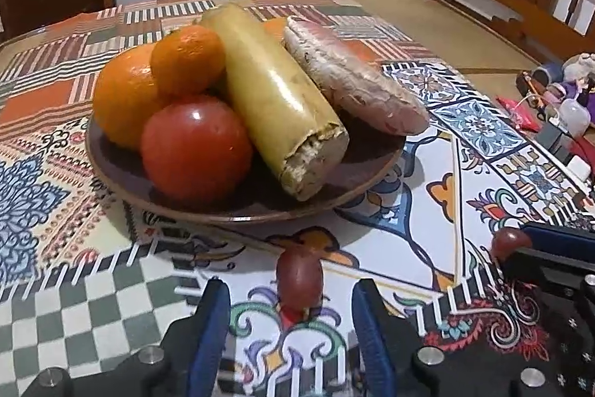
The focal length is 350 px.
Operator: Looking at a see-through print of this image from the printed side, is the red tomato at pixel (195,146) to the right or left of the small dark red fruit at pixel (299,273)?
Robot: Left
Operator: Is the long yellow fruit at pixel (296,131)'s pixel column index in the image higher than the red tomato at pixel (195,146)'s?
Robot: Yes
